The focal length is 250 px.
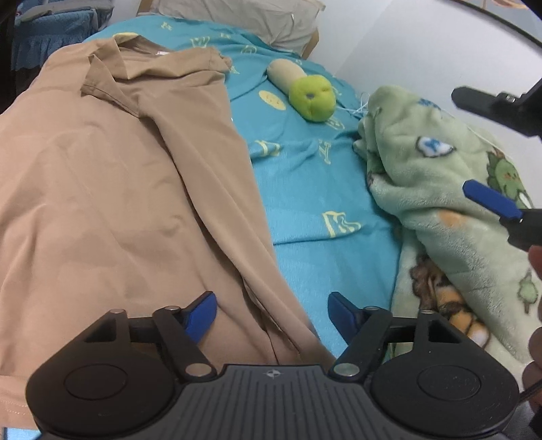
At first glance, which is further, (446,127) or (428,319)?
(446,127)

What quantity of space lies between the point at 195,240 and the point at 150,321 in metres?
0.093

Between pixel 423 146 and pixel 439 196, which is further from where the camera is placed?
pixel 423 146

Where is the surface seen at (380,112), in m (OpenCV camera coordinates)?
(0.200, -0.235, 0.407)

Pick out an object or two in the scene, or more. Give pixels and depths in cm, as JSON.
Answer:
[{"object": "tan shirt", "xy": [112, 189], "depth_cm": 17.1}]

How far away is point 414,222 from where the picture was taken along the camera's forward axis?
1.073 feet

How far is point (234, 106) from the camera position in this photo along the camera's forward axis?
349 mm

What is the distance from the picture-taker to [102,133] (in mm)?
194

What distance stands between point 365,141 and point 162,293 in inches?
19.21

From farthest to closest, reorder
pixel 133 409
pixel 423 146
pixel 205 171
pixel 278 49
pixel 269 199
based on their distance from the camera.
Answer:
pixel 278 49, pixel 423 146, pixel 269 199, pixel 205 171, pixel 133 409

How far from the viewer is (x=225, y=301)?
162 millimetres

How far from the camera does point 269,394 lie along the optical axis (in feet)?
0.169

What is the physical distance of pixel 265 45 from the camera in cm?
71.7

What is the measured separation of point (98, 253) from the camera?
13.2 cm

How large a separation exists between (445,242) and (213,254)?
0.933 ft

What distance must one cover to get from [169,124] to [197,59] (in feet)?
0.666

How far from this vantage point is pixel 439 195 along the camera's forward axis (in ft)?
0.949

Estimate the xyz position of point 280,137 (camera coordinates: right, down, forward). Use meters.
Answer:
(0.010, -0.149, 0.362)
